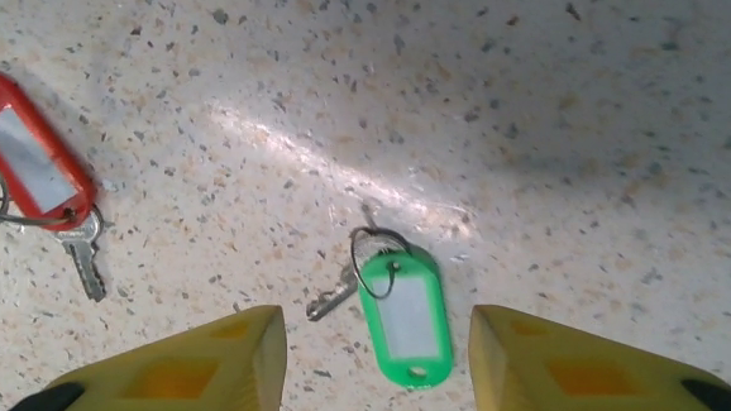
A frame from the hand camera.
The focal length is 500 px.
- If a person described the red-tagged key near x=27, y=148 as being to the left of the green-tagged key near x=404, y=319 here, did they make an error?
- no
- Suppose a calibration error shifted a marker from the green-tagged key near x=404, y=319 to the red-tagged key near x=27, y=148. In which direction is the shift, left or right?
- left
